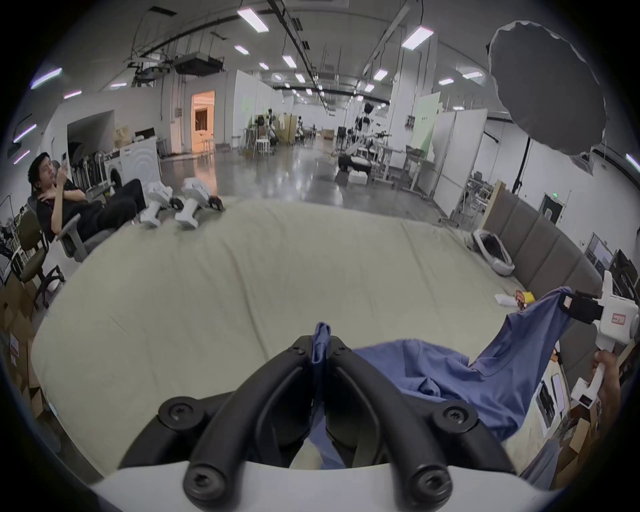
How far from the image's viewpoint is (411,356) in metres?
0.34

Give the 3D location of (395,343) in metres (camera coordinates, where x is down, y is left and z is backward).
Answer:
(0.189, -0.165, -0.366)

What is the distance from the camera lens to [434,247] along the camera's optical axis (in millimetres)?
718

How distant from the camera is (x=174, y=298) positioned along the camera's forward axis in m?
0.37

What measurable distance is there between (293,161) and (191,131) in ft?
14.74

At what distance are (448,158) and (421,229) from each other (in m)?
2.76

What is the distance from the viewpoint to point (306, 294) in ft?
1.48

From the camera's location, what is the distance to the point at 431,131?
2615 mm

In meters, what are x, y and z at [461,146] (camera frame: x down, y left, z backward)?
(-1.682, -2.143, -2.017)

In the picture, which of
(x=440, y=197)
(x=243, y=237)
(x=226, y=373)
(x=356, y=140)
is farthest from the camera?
(x=356, y=140)

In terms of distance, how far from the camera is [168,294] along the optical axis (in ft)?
1.22

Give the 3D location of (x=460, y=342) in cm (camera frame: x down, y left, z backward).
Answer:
(22.0, -36.4, -36.8)

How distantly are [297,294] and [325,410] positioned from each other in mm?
364

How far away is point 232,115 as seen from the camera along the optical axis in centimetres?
471.7

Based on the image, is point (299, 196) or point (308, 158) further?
point (308, 158)

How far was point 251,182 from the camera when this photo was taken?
2818 mm

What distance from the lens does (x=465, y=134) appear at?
6.069ft

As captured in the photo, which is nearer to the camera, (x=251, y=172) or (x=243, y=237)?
(x=243, y=237)

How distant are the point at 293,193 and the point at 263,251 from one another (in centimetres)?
214.7

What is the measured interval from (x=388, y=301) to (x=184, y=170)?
4.96 m

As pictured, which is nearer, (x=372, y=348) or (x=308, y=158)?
(x=372, y=348)

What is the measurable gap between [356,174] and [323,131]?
3.83m

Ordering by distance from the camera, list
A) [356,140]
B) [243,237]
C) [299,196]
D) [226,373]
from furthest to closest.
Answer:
[356,140]
[299,196]
[243,237]
[226,373]
